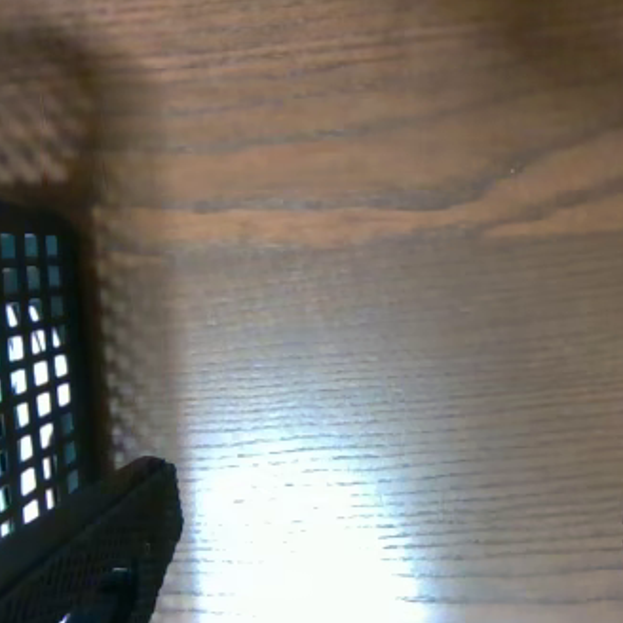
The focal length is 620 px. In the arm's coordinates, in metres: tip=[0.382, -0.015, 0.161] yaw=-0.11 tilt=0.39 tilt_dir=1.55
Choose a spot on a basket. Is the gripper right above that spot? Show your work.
Basket: at (23, 344)
Where the gripper would land: (415, 353)
Gap right in the picture ≈ -0.140 m
Gap up in the picture ≈ 0.009 m
Picture right, in the arm's axes = (cos(yaw), sin(yaw)) = (cos(-0.11), sin(-0.11)) = (0.994, -0.110)
Picture up, in the arm's axes = (-sin(yaw), cos(yaw)) = (0.110, 0.994)
Move = gap right × picture right + gap up × picture up = -0.140 × (0.994, -0.110) + 0.009 × (0.110, 0.994) = (-0.138, 0.024) m
Target = tip + move = (0.382, -0.015) + (-0.138, 0.024) = (0.244, 0.009) m
Distance to move = √((-0.138)² + 0.024²) = 0.140 m
Lined up (within 0.02 m)? 0.140 ≥ 0.02, so no
